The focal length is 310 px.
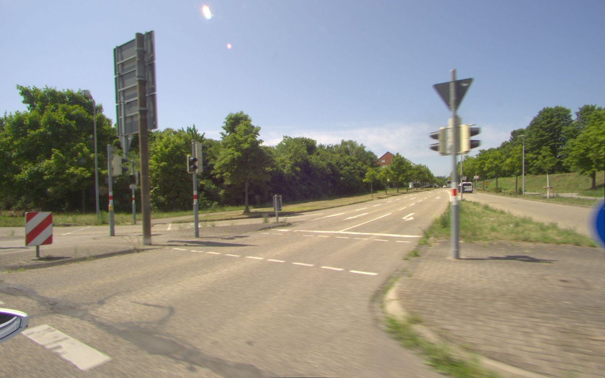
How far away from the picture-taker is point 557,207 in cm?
2455

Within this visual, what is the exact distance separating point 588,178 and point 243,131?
52.2 metres

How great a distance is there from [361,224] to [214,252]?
8860 millimetres

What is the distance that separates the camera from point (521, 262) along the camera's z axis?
22.0 ft

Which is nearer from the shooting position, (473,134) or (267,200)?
(473,134)

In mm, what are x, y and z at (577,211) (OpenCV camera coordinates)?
(18794, 1086, 21192)

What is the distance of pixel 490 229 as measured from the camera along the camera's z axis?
10.7 metres

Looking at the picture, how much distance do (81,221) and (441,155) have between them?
19.6 metres

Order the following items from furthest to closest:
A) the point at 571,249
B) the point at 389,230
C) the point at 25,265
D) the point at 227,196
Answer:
the point at 227,196 > the point at 389,230 > the point at 571,249 > the point at 25,265

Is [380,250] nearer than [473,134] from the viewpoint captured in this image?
No

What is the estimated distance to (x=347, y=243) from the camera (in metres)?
9.51

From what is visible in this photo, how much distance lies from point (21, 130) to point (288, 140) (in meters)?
32.7

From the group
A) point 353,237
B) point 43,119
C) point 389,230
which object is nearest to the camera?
point 353,237

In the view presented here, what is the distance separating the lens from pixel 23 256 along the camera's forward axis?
7.44 meters

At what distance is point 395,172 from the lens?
67.2 metres

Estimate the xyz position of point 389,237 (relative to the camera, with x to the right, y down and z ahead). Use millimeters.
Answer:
(3046, 1435, 10897)

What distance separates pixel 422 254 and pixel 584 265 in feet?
10.5

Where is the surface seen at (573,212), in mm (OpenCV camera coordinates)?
(17846, 1108, 20373)

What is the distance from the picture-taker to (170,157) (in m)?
29.2

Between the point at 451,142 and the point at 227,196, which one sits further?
the point at 227,196

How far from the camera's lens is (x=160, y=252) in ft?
27.9

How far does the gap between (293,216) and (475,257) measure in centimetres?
1587

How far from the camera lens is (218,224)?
17.8 meters
